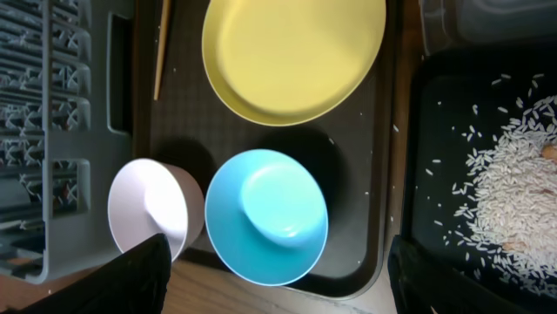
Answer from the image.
Looking down the gripper's axis, the fingertips are behind the black tray located at (200, 134) by 24.0cm.
Compared with the jaws, the black tray located at (200, 134) is off to the left.
The left/right gap between the gripper fingers and the blue bowl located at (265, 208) measures 1.2cm to the left.
Seen from the camera, the blue bowl lies at a depth of 29.7cm.
